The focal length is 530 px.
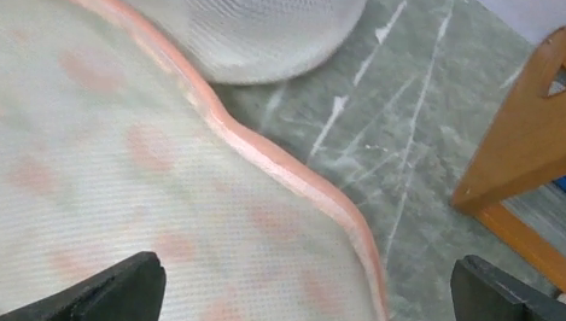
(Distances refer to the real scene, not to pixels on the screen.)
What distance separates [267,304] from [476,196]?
0.498 ft

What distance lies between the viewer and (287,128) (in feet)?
1.140

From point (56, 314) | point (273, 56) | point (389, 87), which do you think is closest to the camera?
point (56, 314)

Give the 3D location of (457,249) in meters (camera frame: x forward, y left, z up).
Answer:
(0.353, -0.122, -0.062)

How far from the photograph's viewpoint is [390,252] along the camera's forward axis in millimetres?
338

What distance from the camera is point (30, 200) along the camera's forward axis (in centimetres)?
27.0

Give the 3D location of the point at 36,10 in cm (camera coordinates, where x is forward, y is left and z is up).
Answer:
(25.5, 11.2, 6.8)

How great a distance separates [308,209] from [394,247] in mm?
87

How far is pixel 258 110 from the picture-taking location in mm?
346

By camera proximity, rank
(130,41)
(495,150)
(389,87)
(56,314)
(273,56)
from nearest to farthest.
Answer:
(56,314)
(130,41)
(273,56)
(495,150)
(389,87)

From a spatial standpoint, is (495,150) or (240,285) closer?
(240,285)

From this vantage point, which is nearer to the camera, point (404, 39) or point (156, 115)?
point (156, 115)

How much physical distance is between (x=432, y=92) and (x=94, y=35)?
24.0cm

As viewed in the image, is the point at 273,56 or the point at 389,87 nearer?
the point at 273,56

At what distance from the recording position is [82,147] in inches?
10.92

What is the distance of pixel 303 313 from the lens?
0.289 metres

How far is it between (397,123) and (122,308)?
286 millimetres

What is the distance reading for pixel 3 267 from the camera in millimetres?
258

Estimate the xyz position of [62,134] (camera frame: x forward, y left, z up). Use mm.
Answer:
(276, 111, 12)

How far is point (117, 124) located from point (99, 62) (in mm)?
32

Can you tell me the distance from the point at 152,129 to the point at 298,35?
94mm

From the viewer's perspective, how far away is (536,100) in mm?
349

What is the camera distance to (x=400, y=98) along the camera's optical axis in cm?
38.1
